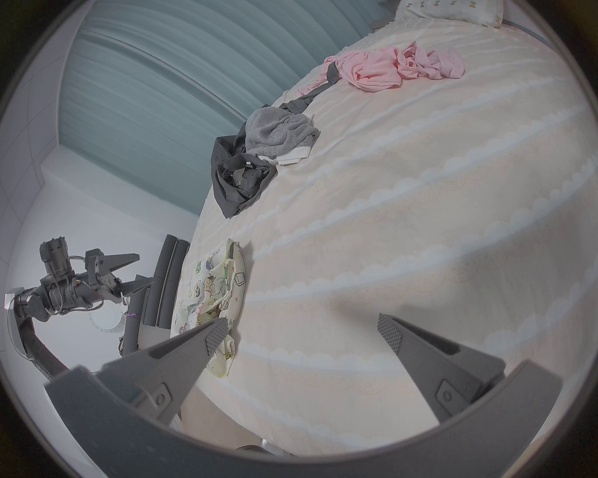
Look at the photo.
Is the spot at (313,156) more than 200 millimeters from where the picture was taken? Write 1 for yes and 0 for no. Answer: 1
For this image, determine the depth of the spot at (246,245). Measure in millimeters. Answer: 321 millimeters, roughly.
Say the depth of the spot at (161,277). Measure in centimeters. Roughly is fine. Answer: Maybe 158 centimeters.
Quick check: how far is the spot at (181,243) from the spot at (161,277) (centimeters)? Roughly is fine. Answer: Approximately 54 centimeters.
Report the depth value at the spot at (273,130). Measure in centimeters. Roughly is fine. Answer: Roughly 34 centimeters.
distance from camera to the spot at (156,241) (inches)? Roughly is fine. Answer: Depth: 67 inches.
